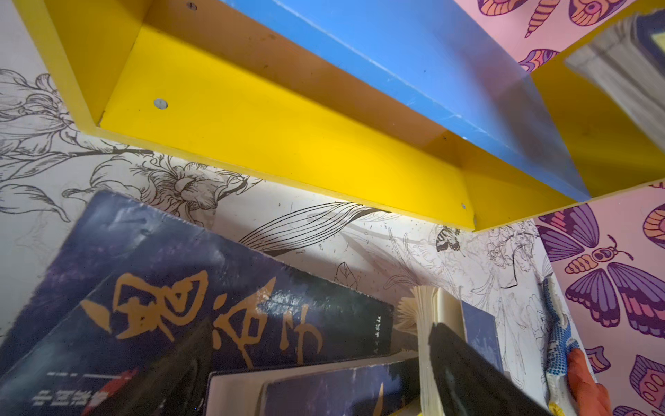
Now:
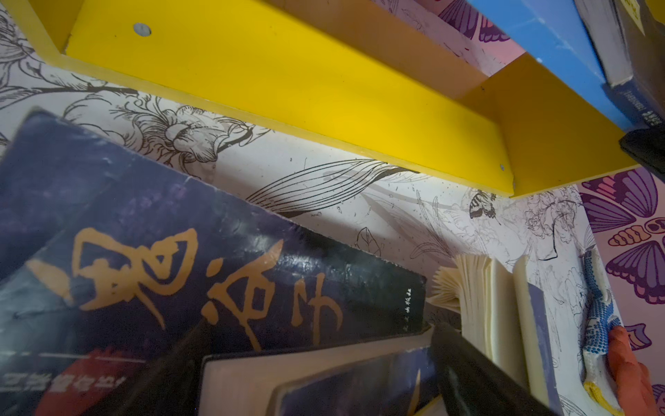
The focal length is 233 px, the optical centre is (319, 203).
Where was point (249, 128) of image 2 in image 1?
[245, 179]
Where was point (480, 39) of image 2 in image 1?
hidden
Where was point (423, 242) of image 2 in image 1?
[395, 274]
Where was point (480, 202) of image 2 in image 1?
[446, 237]
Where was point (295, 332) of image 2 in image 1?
[283, 355]
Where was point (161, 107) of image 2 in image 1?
[172, 164]
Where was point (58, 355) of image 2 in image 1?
[98, 375]
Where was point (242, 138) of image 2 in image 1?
[239, 188]
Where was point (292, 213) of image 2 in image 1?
[280, 251]
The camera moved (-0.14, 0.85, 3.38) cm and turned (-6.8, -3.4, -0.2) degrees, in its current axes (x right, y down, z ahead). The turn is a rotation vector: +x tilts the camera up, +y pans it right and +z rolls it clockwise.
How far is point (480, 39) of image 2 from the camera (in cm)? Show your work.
In image 1: hidden, so can't triangulate
Depth ≈ 47.0 cm
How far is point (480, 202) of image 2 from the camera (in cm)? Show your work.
In image 1: (446, 237)
Lens distortion: small
Without the rotation = (446, 237) rotated by (6.8, 3.4, 0.2) degrees = (463, 210)
Parallax in x = 463 − 480 = -17 px
Pixels from centre = 463 − 319 = 144 px
Depth = (focal length × move right − pixels from centre × move ahead) ÷ parallax = (233 × (-0.14) − 144 × 3.38) ÷ (-17) = (-32.62 − 486.72) ÷ (-17) = -519.34 ÷ (-17) = 30.5 cm
